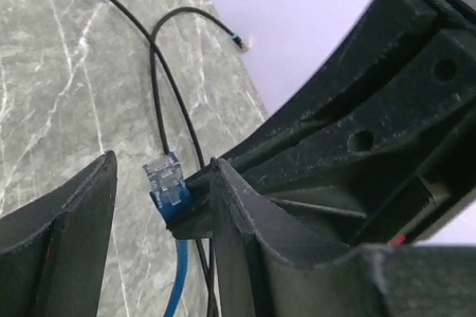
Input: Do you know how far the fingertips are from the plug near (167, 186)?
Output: ~0.008 meters.
